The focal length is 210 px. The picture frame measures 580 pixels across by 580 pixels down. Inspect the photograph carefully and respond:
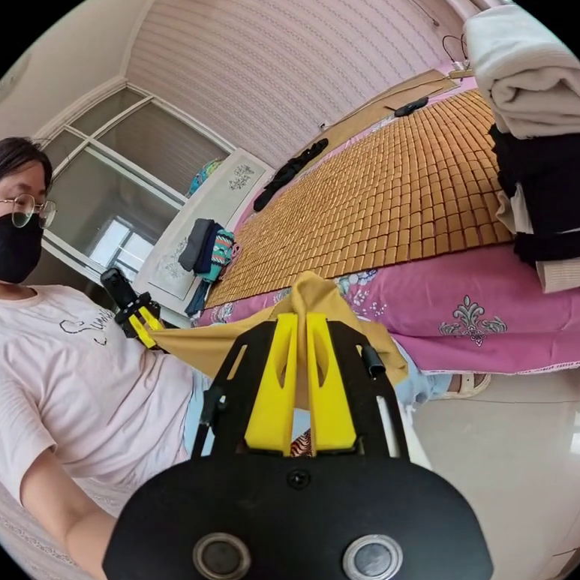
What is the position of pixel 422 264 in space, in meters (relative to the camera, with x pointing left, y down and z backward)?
(-0.199, -0.043, -0.282)

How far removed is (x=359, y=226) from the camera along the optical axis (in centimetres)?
45.4

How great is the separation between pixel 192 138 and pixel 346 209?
2354 millimetres

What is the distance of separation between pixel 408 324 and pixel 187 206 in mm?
1919

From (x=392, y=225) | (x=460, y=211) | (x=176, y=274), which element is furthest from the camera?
(x=176, y=274)

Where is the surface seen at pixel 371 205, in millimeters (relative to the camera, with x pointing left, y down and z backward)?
(-192, -204, -465)

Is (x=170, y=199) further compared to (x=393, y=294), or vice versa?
(x=170, y=199)

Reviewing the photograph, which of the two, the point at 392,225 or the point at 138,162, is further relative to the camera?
the point at 138,162

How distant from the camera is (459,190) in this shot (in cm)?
27.8

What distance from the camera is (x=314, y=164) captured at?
1.15m

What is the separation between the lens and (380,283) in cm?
33.3

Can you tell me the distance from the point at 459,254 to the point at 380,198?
0.28m

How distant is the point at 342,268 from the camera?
1.404ft

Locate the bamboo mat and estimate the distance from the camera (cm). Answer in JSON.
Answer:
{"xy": [389, 186], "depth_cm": 45.1}

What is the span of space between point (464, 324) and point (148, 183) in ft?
7.47

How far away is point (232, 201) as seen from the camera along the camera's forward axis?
6.202 ft

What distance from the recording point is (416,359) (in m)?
0.31

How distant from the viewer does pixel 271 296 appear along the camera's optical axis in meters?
0.60
